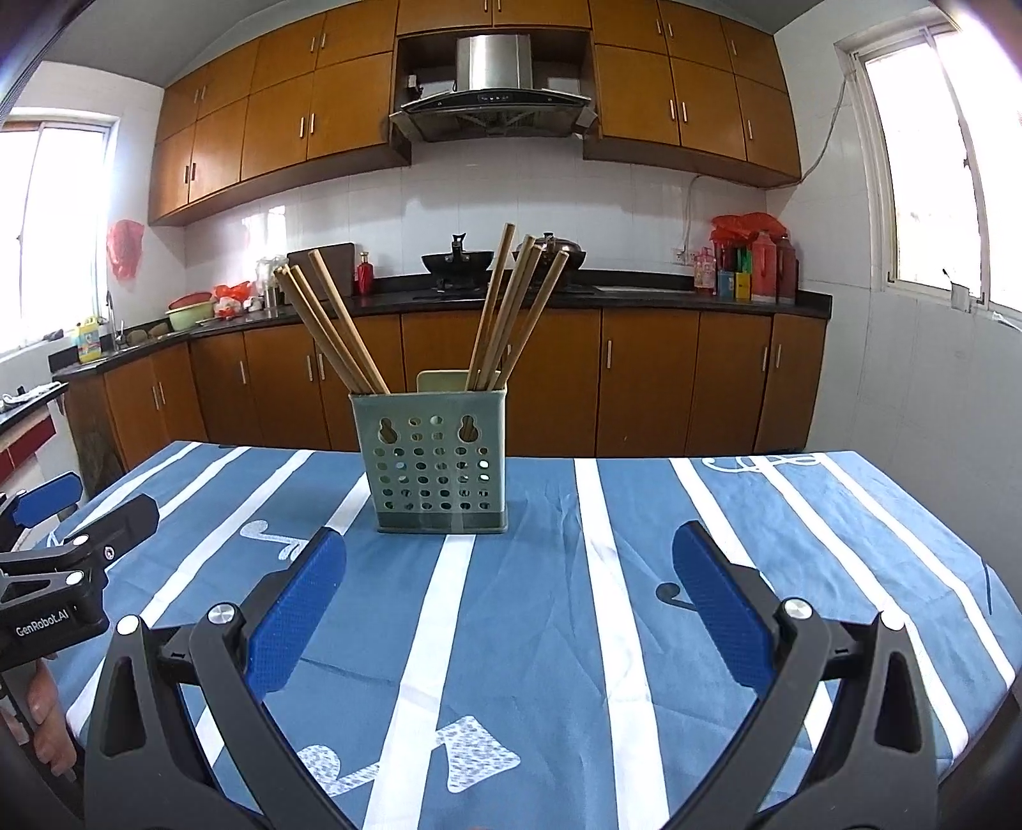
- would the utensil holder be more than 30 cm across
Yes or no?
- no
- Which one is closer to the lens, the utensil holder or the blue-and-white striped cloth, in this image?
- the blue-and-white striped cloth
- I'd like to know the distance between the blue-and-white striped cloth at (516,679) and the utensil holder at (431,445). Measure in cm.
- 19.9 cm
